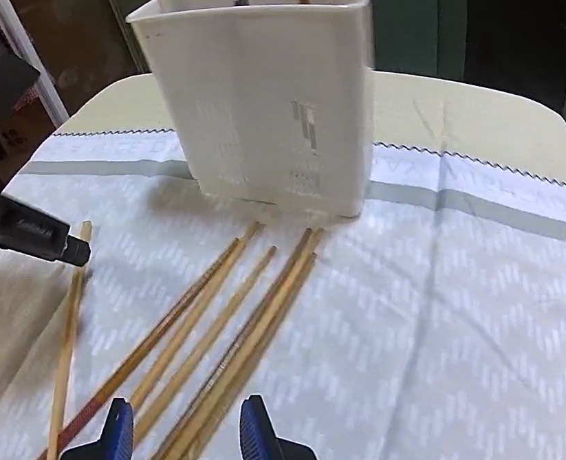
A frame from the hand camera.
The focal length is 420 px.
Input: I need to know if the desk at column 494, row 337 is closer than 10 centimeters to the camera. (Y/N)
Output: N
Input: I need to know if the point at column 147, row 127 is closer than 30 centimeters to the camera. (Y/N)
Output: N
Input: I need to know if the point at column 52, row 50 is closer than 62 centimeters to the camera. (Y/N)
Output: N
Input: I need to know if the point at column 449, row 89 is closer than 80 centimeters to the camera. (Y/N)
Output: Y
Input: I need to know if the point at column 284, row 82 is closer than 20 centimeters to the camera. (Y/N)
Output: N
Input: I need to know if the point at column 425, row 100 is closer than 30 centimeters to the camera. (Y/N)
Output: N
